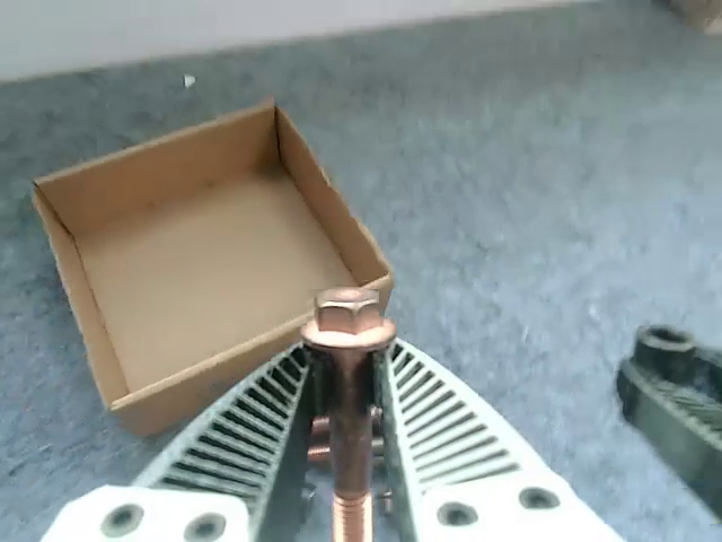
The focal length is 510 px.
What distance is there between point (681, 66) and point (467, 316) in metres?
0.344

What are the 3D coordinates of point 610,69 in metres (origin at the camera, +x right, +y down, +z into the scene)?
(0.222, -0.180, 0.456)

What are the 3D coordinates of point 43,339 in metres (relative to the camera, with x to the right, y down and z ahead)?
(-0.185, 0.039, 0.298)

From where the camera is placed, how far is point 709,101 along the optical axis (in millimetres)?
445

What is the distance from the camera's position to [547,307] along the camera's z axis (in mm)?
333

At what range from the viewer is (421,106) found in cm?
41.3

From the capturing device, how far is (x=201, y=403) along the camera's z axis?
0.876ft

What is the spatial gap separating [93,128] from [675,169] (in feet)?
1.457

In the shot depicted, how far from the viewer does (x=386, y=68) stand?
1.417 feet

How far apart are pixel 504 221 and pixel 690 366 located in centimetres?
21.3

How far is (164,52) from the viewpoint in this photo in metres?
0.409

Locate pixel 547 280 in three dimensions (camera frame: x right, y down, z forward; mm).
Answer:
(125, 6, 343)

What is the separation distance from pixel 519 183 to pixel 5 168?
1.208 feet

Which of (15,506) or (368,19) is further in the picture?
(368,19)

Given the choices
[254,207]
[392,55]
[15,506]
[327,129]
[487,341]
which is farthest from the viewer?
[392,55]

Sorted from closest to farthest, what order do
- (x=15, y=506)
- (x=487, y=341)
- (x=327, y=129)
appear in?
(x=15, y=506) < (x=487, y=341) < (x=327, y=129)

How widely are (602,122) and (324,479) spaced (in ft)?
1.157

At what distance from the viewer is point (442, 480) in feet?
0.269

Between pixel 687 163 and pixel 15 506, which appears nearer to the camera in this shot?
pixel 15 506

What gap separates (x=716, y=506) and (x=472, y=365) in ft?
0.595

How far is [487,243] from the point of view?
35.4 cm

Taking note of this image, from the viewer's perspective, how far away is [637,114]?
42.9 centimetres

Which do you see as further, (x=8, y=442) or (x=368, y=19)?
(x=368, y=19)
